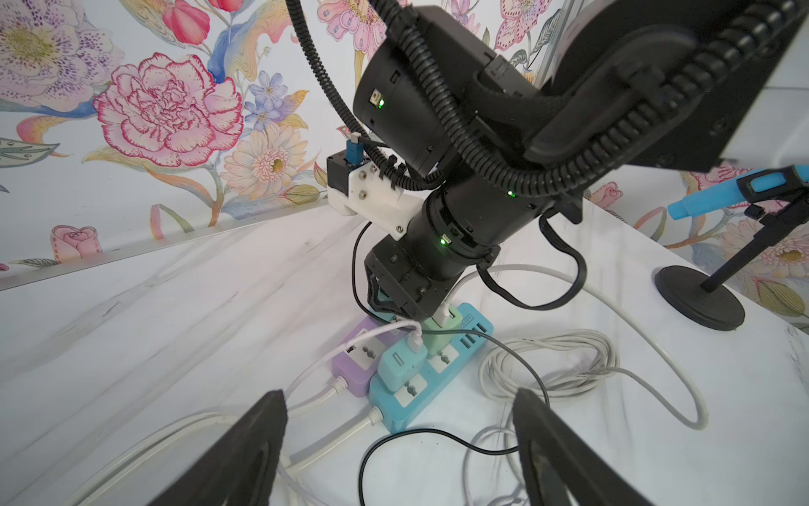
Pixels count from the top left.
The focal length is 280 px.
Q: How much does the wrist need to advance for the fingertips to be even with the purple power strip at (355,364)? A rough figure will do. Spell it out.
A: Six inches.
Q: what is distance of the teal power strip at (400,405) to the camera
A rough figure will do. Spell it out.
A: Ten inches.
Q: left or right for the purple power strip at (355,364)
A: Left.
